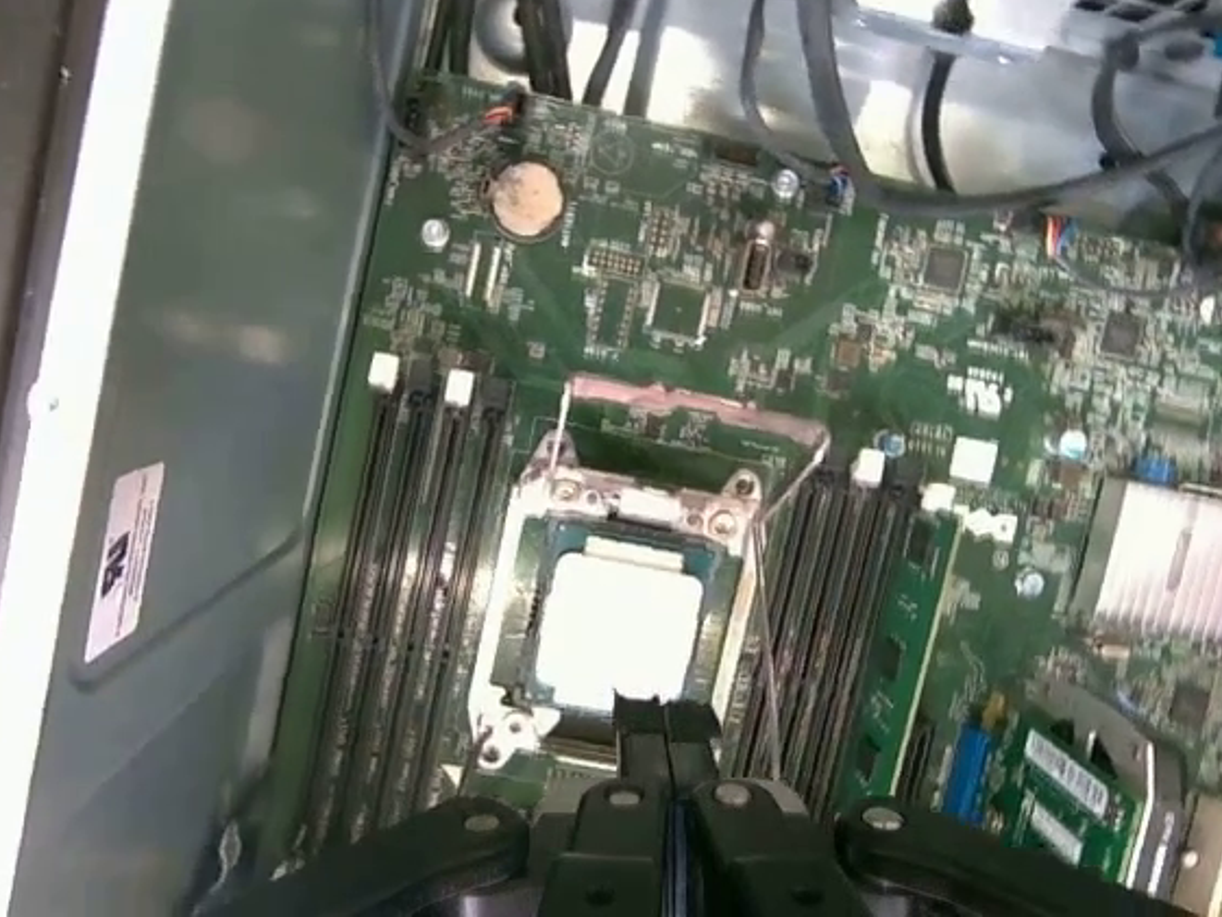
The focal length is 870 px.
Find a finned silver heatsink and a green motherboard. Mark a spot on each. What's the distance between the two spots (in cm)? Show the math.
Finned silver heatsink: pixel (1166, 567), depth ≈ 25.6 cm
Green motherboard: pixel (1035, 558), depth ≈ 26.4 cm
Difference in the image plane ≈ 3.6 cm
Depth difference = 26.4 - 25.6 = 0.8 cm
Total distance = √(difference in the image plane² + depth difference²) = √(3.6² + 0.8²) = 3.7 cm
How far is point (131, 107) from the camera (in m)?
0.096
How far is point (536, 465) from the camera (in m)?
0.252
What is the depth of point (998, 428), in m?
0.260
